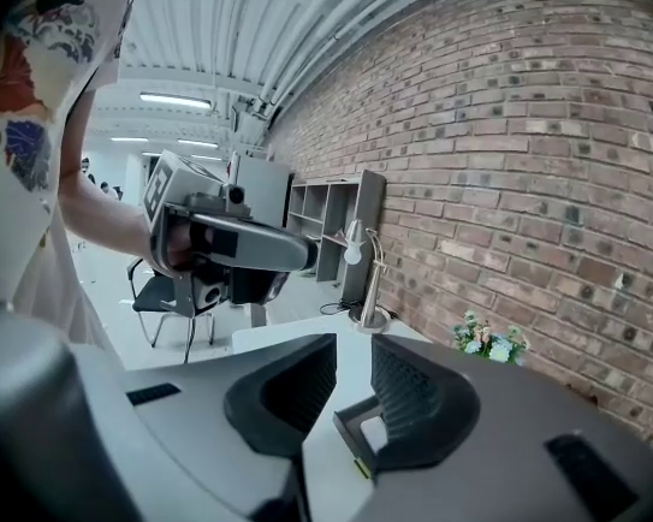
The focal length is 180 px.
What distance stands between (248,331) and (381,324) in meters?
0.456

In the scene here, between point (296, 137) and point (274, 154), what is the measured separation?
3.499 ft

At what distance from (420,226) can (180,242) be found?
678 millimetres

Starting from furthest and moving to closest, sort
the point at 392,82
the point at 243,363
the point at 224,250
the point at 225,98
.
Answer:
the point at 225,98 > the point at 392,82 > the point at 224,250 > the point at 243,363

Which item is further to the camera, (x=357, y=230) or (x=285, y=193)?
(x=285, y=193)

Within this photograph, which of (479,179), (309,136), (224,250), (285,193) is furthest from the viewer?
(285,193)

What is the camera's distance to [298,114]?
178.6 cm

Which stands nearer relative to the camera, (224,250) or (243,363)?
(243,363)

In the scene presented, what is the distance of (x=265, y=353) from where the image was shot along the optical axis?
0.084 m

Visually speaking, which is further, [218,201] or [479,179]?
[479,179]

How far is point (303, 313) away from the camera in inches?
28.60

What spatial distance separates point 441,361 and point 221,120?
5.431 meters

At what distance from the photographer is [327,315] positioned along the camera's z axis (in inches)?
27.59

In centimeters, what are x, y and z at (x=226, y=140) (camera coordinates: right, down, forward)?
(-278.3, -317.6, 406.6)

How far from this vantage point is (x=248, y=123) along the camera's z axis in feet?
9.924

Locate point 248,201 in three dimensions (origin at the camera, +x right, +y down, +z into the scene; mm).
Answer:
(-757, -557, 1639)

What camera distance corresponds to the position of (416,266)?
0.632m

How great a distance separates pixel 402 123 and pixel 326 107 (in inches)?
37.23

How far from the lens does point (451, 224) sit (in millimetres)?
503

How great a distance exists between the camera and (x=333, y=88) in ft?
3.666

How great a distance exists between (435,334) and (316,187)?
107.6 centimetres

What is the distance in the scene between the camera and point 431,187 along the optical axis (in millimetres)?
556

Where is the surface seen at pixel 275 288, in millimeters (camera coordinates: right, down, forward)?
(-51, 27, 181)
